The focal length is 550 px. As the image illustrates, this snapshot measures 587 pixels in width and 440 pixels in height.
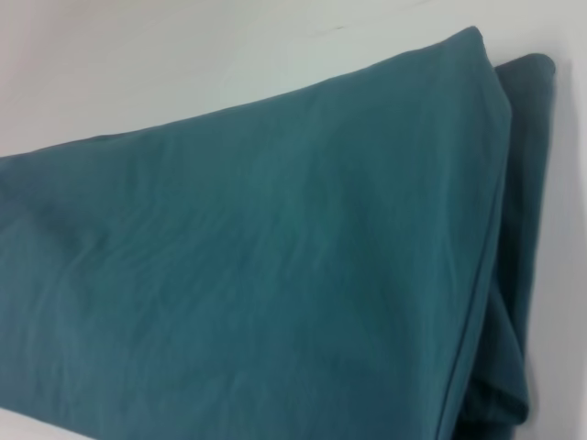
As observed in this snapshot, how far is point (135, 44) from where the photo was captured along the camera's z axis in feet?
1.778

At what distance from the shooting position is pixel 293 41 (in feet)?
1.319

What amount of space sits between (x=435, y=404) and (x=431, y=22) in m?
0.226

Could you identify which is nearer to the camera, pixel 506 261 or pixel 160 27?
pixel 506 261

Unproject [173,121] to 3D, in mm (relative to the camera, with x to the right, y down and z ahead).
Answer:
(-89, -72, 396)

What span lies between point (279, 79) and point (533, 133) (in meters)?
0.189

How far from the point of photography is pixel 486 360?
21.8cm

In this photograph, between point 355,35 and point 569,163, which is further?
point 355,35

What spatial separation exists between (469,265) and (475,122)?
0.225ft

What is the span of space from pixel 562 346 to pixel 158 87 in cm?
37.7

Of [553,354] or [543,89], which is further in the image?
[543,89]

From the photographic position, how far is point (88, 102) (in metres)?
0.533

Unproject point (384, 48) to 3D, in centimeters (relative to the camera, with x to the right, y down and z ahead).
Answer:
(5.3, -10.8, 34.6)

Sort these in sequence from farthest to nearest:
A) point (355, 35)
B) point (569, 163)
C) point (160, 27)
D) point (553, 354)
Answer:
point (160, 27)
point (355, 35)
point (569, 163)
point (553, 354)

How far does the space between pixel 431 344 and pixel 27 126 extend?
513mm

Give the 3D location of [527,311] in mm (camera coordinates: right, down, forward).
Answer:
(92, 36, 226)

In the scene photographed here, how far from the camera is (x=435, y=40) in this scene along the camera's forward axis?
0.326m

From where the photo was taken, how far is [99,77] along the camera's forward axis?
54.8cm

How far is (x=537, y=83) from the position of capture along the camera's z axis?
264 mm

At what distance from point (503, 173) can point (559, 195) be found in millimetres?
25

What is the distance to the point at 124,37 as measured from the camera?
0.566 metres

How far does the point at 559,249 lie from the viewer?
0.760ft

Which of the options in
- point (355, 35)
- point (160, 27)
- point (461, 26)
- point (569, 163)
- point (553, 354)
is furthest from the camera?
point (160, 27)
